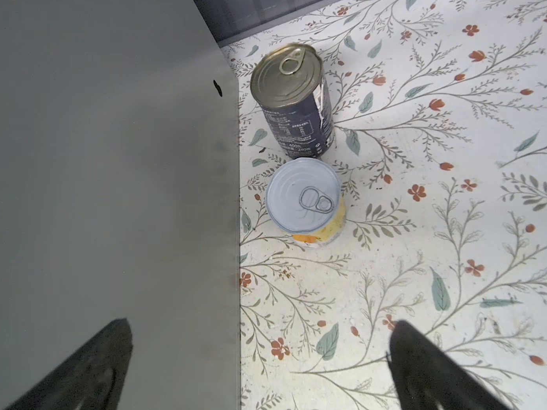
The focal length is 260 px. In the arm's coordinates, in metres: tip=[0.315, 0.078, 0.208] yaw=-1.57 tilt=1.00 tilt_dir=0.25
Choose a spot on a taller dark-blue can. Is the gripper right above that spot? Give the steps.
Taller dark-blue can: at (287, 84)
Spot straight below the gripper: (328, 333)
Offset right in the image ≈ 0.000 m
Offset up in the image ≈ 0.201 m
Image right, in the arm's axes = (cos(yaw), sin(yaw)) = (cos(-1.57), sin(-1.57)) = (0.001, -1.000)
Image up, in the arm's axes = (-sin(yaw), cos(yaw)) = (1.000, 0.001)
Move = offset right · image right + offset up · image up = 0.000 · (0.001, -1.000) + 0.201 · (1.000, 0.001) = (0.201, 0.000) m
Goal = tip + move = (0.315, 0.078) + (0.201, 0.000) = (0.516, 0.078) m
Length of the move = √(0.201² + 0.000²) = 0.201 m
Lined up (within 0.02 m)? 0.201 ≥ 0.02, so no
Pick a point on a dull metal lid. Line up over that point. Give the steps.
Dull metal lid: at (303, 194)
Spot straight below the gripper: (328, 333)
Offset right in the image ≈ -0.002 m
Offset up in the image ≈ 0.113 m
Image right, in the arm's axes = (cos(yaw), sin(yaw)) = (cos(-1.57), sin(-1.57)) = (0.001, -1.000)
Image up, in the arm's axes = (-sin(yaw), cos(yaw)) = (1.000, 0.001)
Move = offset right · image right + offset up · image up = -0.002 · (0.001, -1.000) + 0.113 · (1.000, 0.001) = (0.113, 0.002) m
Goal = tip + move = (0.315, 0.078) + (0.113, 0.002) = (0.428, 0.080) m
Length of the move = √(0.113² + 0.002²) = 0.113 m
Lined up before moving (within 0.02 m)? 0.113 ≥ 0.02, so no
